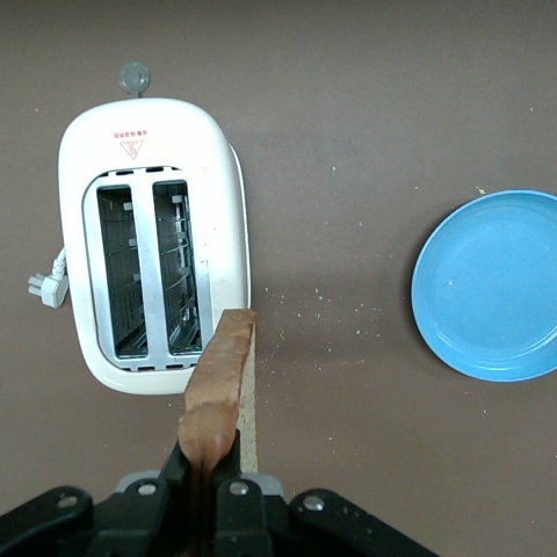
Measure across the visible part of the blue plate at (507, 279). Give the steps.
Real size ≈ 19.7 cm
Edge pixels: (507, 192), (507, 381)
Size in pixels = 381 - 192 = 189 px
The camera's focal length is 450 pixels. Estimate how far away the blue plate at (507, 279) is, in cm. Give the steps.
Depth = focal length · real size / size in pixels = 450 · 19.7 / 189 = 46.9 cm
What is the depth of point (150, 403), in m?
0.516
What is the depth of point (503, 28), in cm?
44.0
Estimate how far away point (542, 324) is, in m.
0.473
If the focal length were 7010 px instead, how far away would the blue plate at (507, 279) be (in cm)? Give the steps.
Depth = focal length · real size / size in pixels = 7010 · 19.7 / 189 = 730.7 cm
